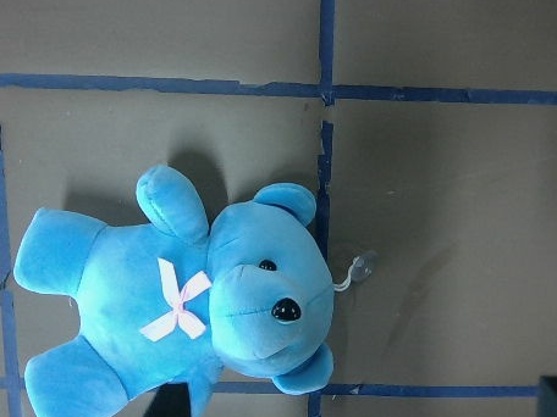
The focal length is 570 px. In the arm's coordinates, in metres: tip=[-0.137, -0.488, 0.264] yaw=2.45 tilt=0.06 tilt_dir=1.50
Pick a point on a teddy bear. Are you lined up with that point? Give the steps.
Teddy bear: at (177, 305)
Where the gripper would land: (322, 210)
Offset right in the image ~ -0.099 m
Offset up in the image ~ -0.051 m
Image right, in the arm's axes = (cos(yaw), sin(yaw)) = (cos(2.45), sin(2.45)) = (-0.770, 0.638)
Image up, in the arm's axes = (-sin(yaw), cos(yaw)) = (-0.638, -0.770)
Move = offset right * image right + offset up * image up = -0.099 * (-0.770, 0.638) + (-0.051) * (-0.638, -0.770) = (0.109, -0.024) m
Goal = tip + move = (-0.137, -0.488) + (0.109, -0.024) = (-0.028, -0.512) m
Distance to move = sqrt(0.109**2 + (-0.024)**2) = 0.112 m
Lined up (within 0.02 m)? 0.112 >= 0.02, so no
